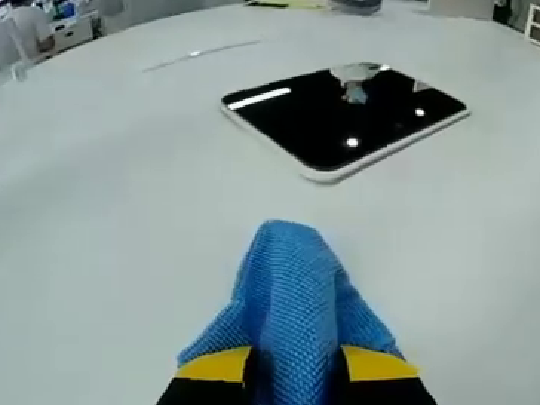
How far does the spot at (349, 230) lie from the point of view of this shot? Measure in cm. Answer in JSON.
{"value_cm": 17.8}
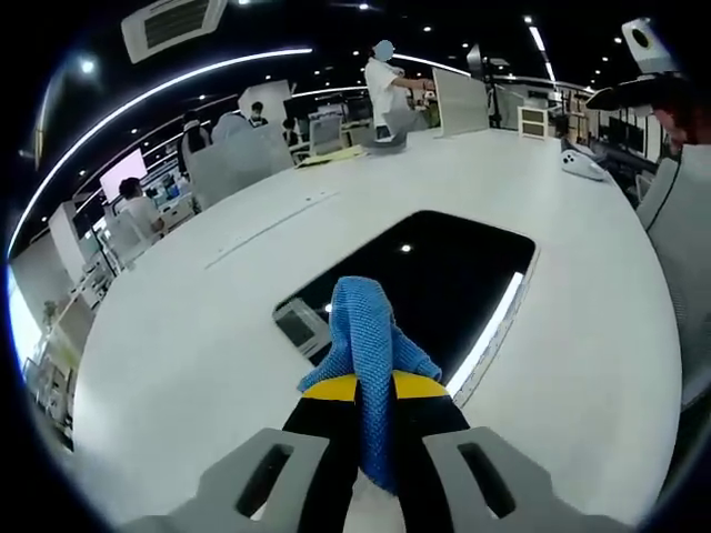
How far does the blue cloth located at (364, 334) lie from the point of view of this shot? Measure in cm. Answer in JSON.
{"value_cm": 11.8}
